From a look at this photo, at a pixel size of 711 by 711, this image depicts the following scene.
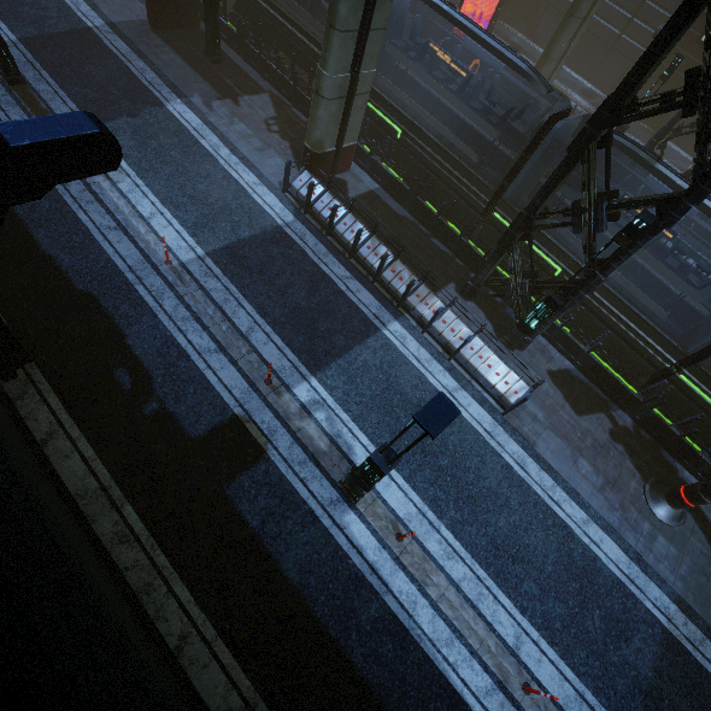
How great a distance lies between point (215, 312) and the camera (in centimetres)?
1080

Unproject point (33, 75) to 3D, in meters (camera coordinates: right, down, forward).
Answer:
(-11.22, -9.73, 13.81)

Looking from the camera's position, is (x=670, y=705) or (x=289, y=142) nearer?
(x=670, y=705)

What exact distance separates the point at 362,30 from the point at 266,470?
12.6 meters

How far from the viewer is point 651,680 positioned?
28.9 ft

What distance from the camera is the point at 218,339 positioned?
1040cm

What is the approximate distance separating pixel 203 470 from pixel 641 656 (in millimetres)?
11310

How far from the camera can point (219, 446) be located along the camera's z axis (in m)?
9.02

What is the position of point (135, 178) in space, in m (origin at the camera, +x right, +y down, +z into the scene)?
(-7.05, -5.64, 12.59)

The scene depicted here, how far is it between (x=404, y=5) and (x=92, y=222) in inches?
558

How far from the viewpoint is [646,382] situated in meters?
13.9

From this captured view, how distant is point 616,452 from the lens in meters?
12.0

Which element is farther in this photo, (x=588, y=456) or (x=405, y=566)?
(x=588, y=456)

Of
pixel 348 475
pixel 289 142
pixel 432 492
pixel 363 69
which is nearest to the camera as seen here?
pixel 348 475

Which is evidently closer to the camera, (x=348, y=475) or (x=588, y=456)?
(x=348, y=475)

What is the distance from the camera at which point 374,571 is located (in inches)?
334

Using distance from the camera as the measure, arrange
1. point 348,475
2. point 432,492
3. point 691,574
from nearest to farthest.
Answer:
point 348,475
point 432,492
point 691,574

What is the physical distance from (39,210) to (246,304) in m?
6.29

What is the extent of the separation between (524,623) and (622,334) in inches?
386

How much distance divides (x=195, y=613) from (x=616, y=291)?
14798 millimetres

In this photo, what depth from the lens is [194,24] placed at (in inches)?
705

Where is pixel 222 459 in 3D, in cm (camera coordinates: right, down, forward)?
(-307, 242, 888)

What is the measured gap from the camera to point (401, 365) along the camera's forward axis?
37.9 ft
